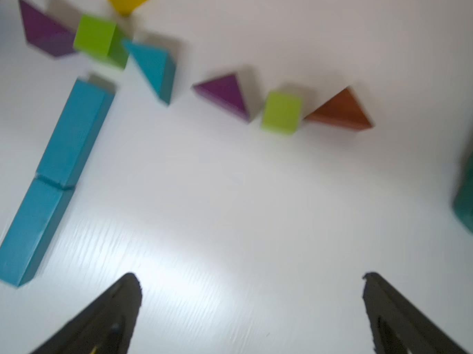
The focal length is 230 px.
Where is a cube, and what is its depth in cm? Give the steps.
Location: (99, 37)
Edge pixels: (96, 59), (111, 21)
Span in the image = √((111 - 96)² + (59 - 21)²) = 41 px
Actual span ≈ 3.4 cm
Depth = focal length · actual span / span in the image = 230 · 3.4 / 41 = 19.1 cm
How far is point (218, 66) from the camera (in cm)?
23.4
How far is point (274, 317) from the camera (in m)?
0.231
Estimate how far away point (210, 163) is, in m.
0.231
